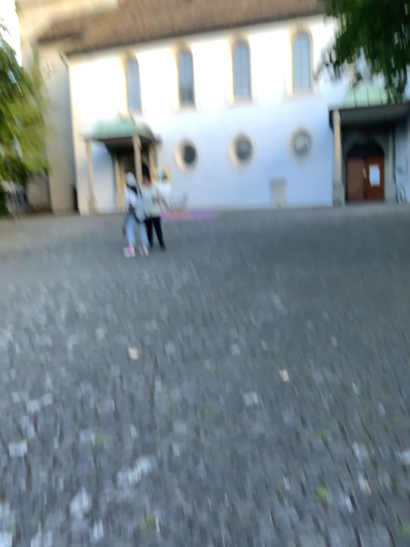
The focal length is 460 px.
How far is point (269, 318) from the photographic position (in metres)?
4.66

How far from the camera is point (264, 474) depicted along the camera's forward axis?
2.11m

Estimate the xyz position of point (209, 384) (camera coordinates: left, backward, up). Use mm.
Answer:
(-36, -3176, -811)

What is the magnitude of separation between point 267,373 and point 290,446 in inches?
38.6

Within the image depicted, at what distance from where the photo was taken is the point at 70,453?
2424mm

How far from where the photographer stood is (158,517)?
6.20 feet

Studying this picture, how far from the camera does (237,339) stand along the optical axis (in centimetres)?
409

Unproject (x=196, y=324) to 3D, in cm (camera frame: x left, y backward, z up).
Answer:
(8, -460, -58)

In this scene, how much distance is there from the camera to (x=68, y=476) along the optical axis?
7.28ft

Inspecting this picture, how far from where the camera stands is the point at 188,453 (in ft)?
7.69

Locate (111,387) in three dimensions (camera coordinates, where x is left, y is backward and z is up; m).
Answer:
(0.66, -3.25, -0.85)

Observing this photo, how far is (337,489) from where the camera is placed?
6.45 feet

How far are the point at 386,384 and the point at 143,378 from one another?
65.9 inches

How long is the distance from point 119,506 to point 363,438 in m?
1.24

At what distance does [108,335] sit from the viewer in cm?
445

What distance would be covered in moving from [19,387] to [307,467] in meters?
2.24

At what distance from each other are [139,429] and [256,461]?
743 millimetres
